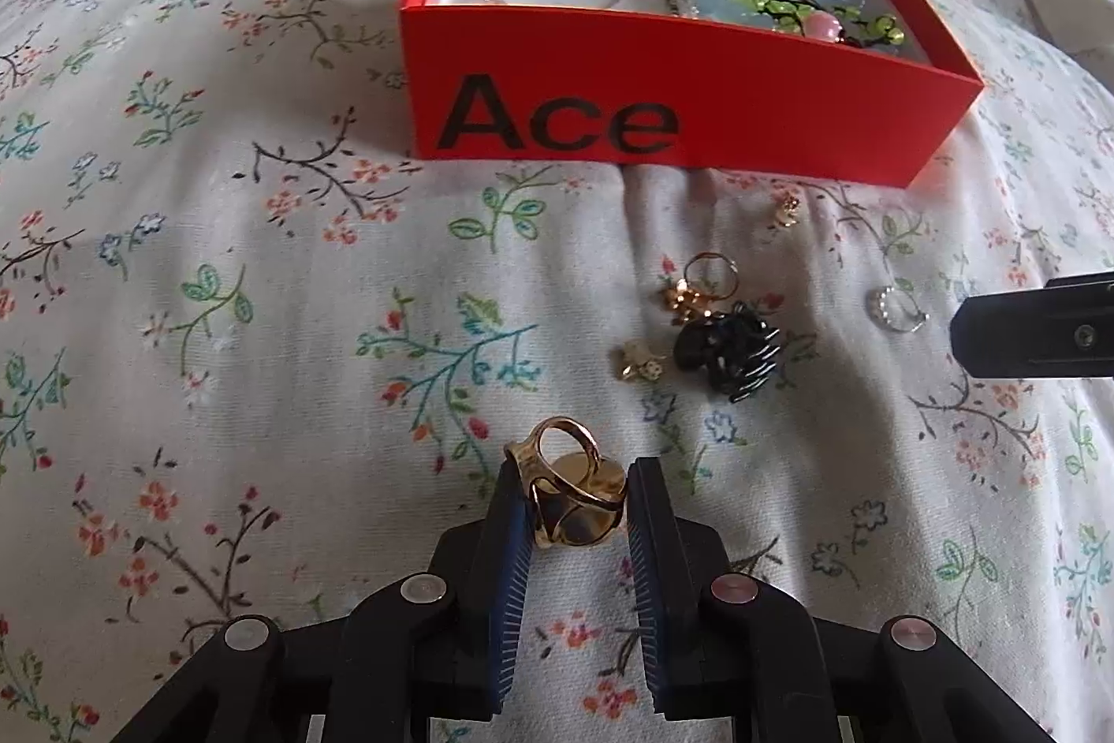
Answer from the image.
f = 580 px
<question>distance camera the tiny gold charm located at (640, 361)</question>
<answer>about 151 mm</answer>
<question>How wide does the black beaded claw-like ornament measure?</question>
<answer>about 25 mm</answer>
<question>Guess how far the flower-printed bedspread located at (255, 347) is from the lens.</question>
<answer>about 131 mm</answer>
